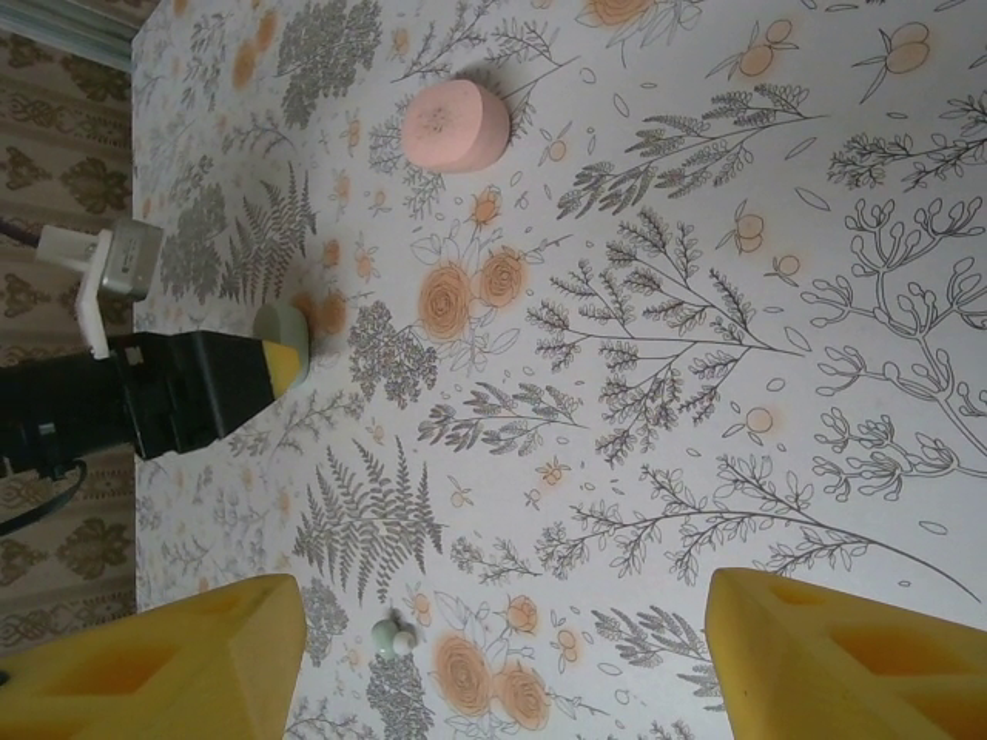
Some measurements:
Input: Work out how far the gripper fingertips are from the pink case at (455, 125). Use inches. Reply in plain English.
Output: Approximately 9.5 in.
